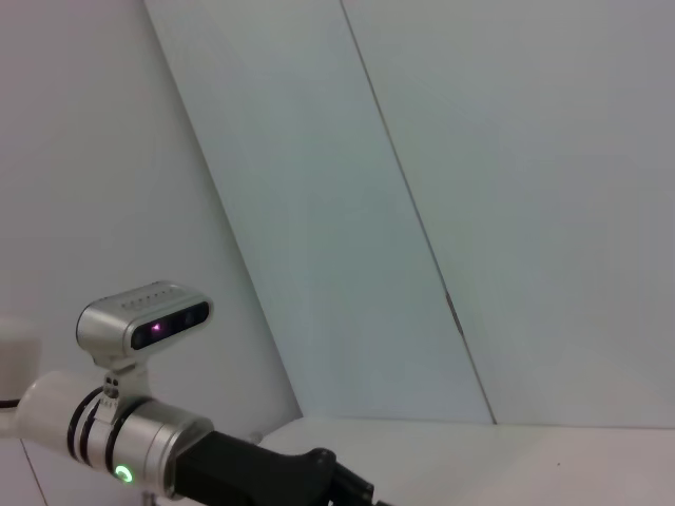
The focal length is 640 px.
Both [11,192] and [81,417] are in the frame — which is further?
[11,192]

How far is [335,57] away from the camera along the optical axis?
2.194 feet

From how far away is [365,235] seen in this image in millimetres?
720

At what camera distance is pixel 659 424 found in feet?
1.73

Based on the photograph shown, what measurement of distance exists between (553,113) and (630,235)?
113 millimetres

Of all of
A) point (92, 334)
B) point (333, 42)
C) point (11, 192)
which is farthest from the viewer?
point (11, 192)

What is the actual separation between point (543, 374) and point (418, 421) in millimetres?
203

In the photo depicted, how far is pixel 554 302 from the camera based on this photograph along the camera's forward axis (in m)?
0.56

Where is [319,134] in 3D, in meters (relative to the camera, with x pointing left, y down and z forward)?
(0.030, -0.138, 0.726)

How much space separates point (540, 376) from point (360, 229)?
251 mm

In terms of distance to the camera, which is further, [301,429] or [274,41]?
[301,429]

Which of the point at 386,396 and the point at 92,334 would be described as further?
the point at 386,396

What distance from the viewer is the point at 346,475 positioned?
402mm

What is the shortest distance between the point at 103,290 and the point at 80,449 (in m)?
0.45

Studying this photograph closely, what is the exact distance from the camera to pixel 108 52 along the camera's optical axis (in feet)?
2.94

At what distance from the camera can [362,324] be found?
773 mm

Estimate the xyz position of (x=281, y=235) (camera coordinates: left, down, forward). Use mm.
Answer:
(85, -26, 843)

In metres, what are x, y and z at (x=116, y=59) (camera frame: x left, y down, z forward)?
(0.319, -0.274, 0.901)

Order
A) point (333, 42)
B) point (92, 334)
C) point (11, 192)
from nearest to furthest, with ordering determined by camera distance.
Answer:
point (92, 334)
point (333, 42)
point (11, 192)

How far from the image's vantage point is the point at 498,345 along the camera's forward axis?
62.6 centimetres

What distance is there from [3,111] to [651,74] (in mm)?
746

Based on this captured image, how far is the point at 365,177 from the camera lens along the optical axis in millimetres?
691

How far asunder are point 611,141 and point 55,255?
0.67m
